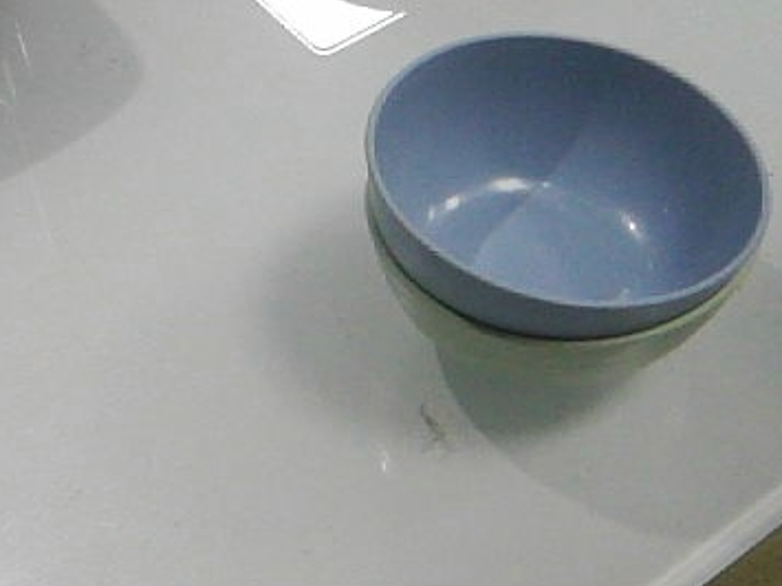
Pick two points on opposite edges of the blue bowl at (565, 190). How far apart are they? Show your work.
Physical span ≈ 13.1 cm
Edges: (371, 187), (765, 187)
Apparent span = 765 - 371 = 394 px
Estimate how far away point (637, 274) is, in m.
0.396
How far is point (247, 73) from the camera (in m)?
0.506
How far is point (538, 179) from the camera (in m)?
0.419
